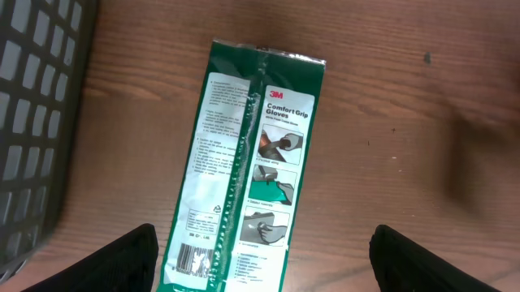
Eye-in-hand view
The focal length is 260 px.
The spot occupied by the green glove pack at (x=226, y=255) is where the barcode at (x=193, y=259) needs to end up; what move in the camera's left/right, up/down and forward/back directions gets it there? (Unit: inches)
Right by 1.3 inches, then up by 0.1 inches, then forward by 0.2 inches.
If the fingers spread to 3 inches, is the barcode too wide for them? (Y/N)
N.
